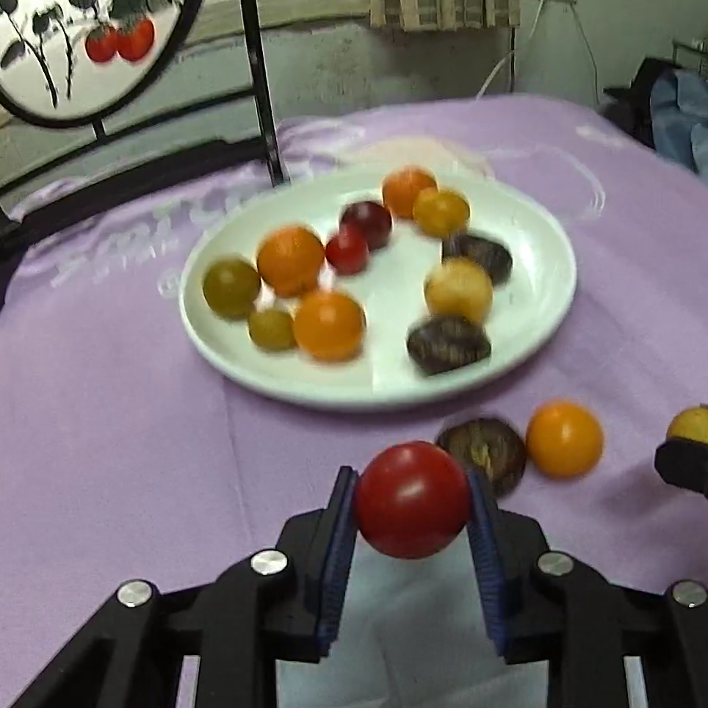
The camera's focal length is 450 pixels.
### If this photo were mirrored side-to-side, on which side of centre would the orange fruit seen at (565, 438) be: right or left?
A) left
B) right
A

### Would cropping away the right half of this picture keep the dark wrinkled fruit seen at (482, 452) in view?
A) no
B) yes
A

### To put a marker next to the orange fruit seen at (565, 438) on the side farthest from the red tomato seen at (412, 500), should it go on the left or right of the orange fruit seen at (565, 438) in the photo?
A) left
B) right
B

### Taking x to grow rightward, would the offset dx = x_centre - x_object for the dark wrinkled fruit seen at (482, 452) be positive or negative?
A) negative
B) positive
A

